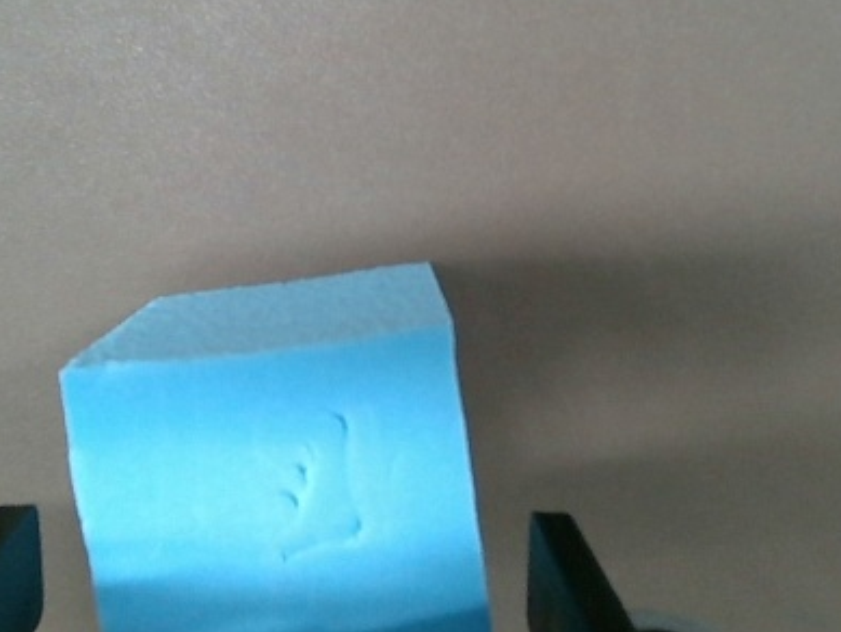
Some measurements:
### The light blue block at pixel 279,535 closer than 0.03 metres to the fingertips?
nope

